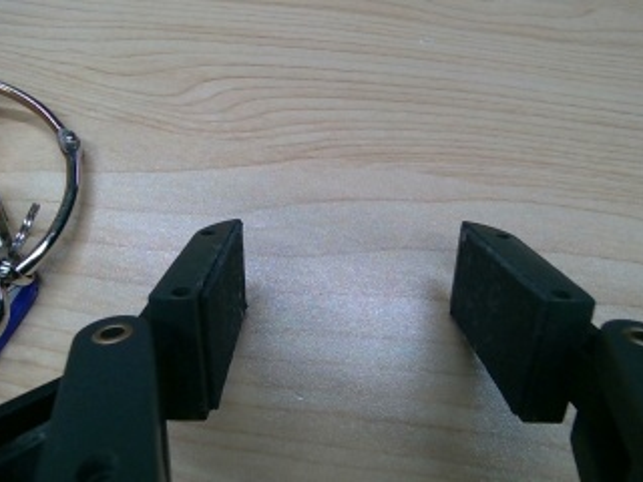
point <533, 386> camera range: 7.1 centimetres.
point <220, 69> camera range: 15.0 centimetres.
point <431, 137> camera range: 13.7 centimetres.
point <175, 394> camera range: 7.0 centimetres.
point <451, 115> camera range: 14.2 centimetres.
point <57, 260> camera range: 11.3 centimetres.
